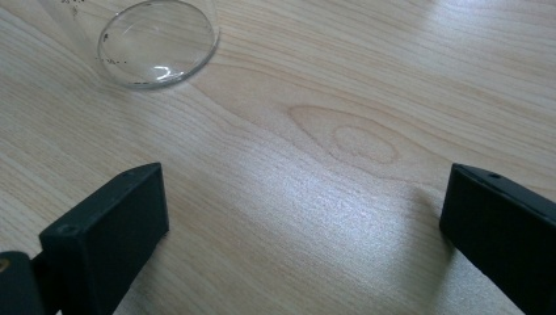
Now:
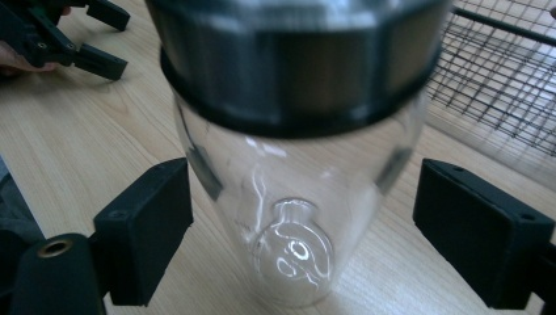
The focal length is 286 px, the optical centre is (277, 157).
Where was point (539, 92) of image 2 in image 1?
out of view
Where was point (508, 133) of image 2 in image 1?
out of view
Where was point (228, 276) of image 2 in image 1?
[67, 78]
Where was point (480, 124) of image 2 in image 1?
out of view
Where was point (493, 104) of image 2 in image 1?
out of view
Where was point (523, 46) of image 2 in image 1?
out of view
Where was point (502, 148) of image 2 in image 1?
out of view
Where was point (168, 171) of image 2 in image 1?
on the gripper
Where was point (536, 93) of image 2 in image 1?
out of view
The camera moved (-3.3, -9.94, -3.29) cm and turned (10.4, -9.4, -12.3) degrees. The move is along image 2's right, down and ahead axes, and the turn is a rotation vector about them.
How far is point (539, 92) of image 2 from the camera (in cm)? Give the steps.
Same point in image 1: out of view, so can't triangulate
Depth by eye ≈ 24.7 cm
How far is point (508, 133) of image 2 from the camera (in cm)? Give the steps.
Same point in image 1: out of view, so can't triangulate
Depth by eye ≈ 22.5 cm
